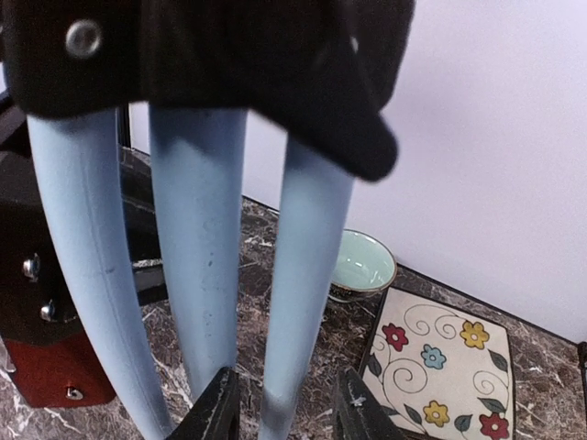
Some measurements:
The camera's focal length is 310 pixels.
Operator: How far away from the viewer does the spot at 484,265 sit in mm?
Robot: 439 mm
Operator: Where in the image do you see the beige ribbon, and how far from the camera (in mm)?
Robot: No beige ribbon in view
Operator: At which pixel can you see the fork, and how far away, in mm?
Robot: No fork in this image
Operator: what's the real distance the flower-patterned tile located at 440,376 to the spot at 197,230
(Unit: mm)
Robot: 374 mm
